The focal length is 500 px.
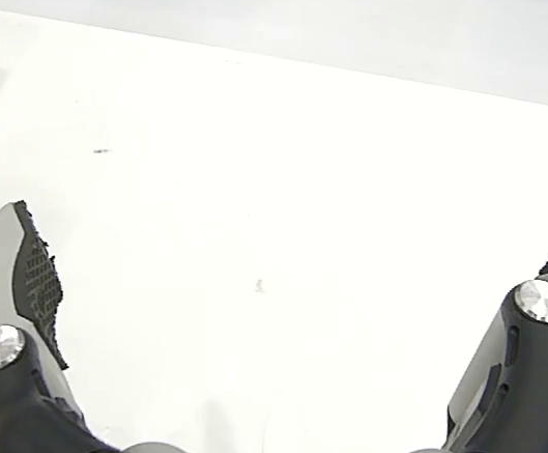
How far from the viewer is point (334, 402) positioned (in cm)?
29.3

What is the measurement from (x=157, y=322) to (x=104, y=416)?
0.06 m

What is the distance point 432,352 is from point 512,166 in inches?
7.18

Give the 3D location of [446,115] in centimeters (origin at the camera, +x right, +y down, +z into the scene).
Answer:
(14.7, -9.5, 42.5)

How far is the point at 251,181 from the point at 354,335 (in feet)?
0.44

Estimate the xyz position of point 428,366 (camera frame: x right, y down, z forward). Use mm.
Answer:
(89, 85, 305)

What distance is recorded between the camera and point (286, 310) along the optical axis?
321mm

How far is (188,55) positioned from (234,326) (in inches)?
10.02

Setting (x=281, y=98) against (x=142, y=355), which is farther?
(x=281, y=98)

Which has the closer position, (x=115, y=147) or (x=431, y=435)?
(x=431, y=435)

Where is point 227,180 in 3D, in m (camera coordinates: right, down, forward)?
(-0.039, -0.033, 0.372)

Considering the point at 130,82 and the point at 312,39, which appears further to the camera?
the point at 312,39

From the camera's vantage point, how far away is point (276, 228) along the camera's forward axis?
35.3 centimetres

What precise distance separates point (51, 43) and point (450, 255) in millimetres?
382

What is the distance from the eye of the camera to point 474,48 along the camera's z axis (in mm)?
1574

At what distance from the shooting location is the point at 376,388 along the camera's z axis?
29.7cm

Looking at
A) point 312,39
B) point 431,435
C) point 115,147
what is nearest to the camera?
point 431,435

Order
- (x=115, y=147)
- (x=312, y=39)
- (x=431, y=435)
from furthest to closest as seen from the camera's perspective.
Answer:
1. (x=312, y=39)
2. (x=115, y=147)
3. (x=431, y=435)

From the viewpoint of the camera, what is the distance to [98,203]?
35.6 cm

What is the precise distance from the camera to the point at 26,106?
0.40 m

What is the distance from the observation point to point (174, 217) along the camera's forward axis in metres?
0.35

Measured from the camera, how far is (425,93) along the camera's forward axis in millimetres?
437

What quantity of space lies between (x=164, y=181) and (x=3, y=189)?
107mm
